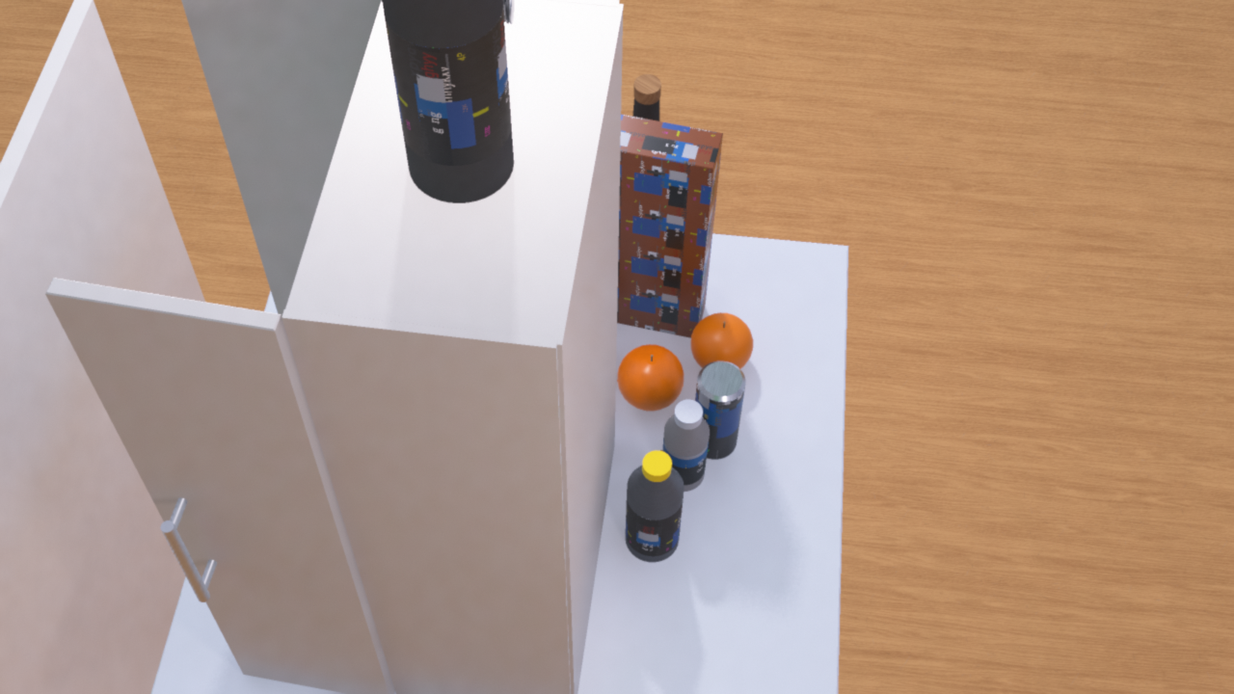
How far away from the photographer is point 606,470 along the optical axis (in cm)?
162.4

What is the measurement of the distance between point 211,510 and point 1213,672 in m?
1.666

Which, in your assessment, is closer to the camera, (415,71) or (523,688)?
(415,71)

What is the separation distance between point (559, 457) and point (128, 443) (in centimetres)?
34.6

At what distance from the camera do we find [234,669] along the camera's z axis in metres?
1.561

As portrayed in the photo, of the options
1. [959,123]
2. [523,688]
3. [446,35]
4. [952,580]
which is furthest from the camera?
[959,123]

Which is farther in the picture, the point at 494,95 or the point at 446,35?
the point at 494,95

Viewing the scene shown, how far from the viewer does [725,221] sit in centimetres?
276.0

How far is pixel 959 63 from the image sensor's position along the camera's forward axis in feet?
9.835

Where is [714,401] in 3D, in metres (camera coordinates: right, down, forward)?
(0.106, 0.059, 1.603)

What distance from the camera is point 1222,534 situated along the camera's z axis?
2.404 m

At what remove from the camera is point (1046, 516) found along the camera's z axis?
241.9 centimetres

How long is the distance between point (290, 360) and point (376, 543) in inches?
10.97

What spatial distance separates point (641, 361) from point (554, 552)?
505 millimetres

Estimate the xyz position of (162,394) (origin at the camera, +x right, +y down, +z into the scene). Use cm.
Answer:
(-33.2, 3.5, 108.2)

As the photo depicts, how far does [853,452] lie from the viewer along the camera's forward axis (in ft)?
8.144

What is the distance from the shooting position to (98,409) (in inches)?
71.45

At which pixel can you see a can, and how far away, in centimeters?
[721, 405], 160.7 centimeters
